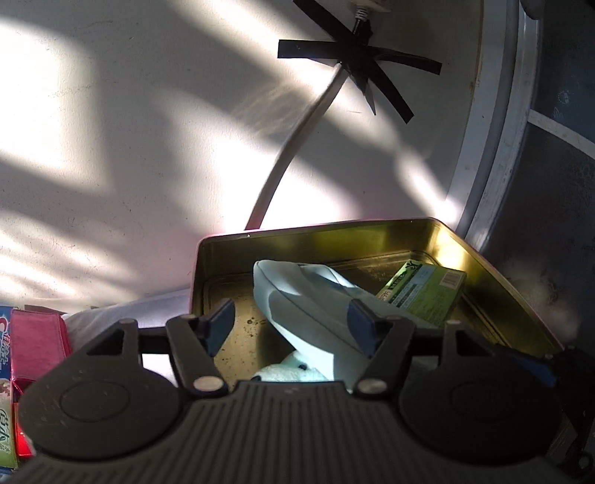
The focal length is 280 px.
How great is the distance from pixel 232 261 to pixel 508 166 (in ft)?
1.48

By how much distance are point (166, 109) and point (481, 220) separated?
506 mm

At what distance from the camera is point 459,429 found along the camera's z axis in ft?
0.13

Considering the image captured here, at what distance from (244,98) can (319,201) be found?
0.492 feet

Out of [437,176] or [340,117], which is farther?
[437,176]

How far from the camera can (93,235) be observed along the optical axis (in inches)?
8.77

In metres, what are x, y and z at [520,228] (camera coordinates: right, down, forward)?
(0.395, -0.021, 0.354)

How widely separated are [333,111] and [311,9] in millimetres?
111

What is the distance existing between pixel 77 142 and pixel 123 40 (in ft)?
0.30

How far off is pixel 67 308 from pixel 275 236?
0.882ft

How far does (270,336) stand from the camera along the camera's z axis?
0.25 metres

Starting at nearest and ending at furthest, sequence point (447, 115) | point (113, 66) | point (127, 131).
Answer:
point (113, 66) < point (127, 131) < point (447, 115)

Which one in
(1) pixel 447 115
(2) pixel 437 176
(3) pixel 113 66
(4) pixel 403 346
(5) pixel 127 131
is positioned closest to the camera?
(4) pixel 403 346

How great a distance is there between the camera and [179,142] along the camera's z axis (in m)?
0.22

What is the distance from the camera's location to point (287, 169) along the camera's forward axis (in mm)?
280

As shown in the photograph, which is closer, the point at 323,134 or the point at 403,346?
the point at 403,346

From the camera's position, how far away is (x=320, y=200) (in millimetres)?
322

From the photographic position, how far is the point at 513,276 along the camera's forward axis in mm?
379

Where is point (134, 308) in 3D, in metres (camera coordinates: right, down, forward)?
(-0.174, 0.076, 0.269)

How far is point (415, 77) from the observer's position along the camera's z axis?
275mm

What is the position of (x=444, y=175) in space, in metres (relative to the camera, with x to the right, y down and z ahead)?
(0.256, -0.109, 0.403)

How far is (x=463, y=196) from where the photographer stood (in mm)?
407

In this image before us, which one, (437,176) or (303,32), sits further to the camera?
(437,176)
